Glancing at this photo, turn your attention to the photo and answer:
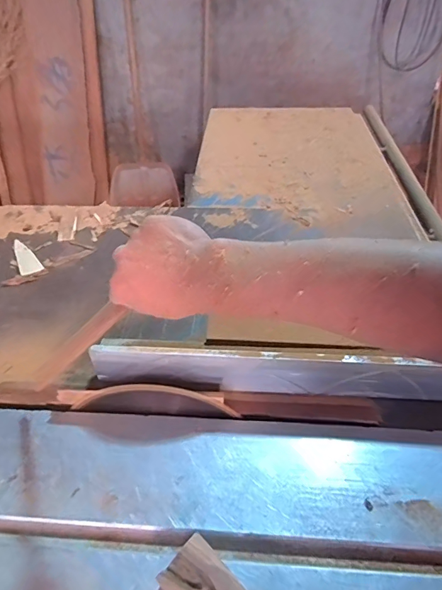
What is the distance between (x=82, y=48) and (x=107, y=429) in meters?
1.94

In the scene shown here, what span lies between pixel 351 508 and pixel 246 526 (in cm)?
12.4

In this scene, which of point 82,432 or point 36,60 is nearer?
point 82,432

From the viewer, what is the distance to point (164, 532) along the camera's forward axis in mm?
478

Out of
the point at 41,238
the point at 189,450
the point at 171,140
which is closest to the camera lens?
the point at 189,450

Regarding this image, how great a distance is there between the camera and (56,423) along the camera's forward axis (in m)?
0.57

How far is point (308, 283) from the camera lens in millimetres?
276

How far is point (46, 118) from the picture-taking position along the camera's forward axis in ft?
6.45

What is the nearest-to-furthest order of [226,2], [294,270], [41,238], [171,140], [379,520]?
[294,270] < [379,520] < [41,238] < [226,2] < [171,140]

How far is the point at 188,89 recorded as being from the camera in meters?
2.10

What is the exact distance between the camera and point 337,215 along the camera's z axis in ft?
3.08

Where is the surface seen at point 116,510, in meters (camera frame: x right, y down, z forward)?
(-0.123, 0.253, 0.494)

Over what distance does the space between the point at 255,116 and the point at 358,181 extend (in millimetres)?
511

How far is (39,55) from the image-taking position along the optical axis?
72.68 inches

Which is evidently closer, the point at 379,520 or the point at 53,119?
the point at 379,520

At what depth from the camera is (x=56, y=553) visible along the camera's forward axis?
0.46 m

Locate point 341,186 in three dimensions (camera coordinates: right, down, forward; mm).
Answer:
(308, -278, 1034)

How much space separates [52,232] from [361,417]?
0.72 meters

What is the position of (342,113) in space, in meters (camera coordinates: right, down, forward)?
(0.399, -0.596, 1.315)

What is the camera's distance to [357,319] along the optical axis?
0.27 meters

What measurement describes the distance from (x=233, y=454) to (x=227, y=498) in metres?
0.05

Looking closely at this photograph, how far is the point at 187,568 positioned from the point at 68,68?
2.05m

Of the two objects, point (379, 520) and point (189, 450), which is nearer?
point (379, 520)
